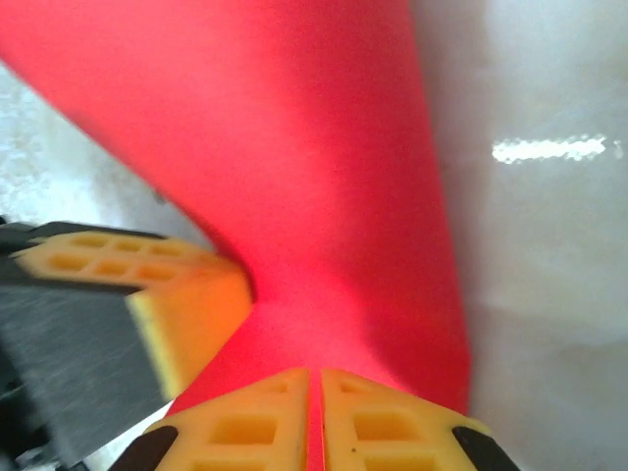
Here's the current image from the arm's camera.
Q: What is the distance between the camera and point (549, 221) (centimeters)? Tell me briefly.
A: Its depth is about 6.8 cm.
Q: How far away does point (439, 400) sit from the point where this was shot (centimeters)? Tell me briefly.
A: Its depth is about 9.1 cm.
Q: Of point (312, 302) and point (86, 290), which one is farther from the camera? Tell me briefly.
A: Point (312, 302), by depth.
